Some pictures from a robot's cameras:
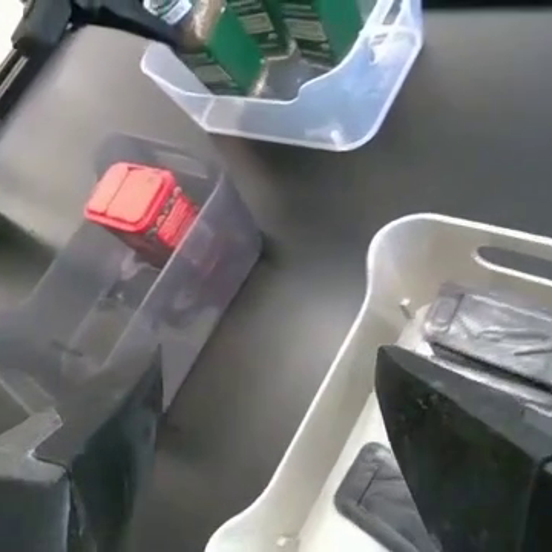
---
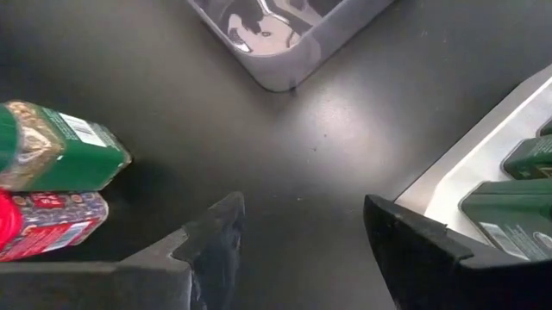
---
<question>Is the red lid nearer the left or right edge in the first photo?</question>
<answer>Left.</answer>
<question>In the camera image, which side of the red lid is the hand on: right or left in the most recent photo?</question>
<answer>Right.</answer>
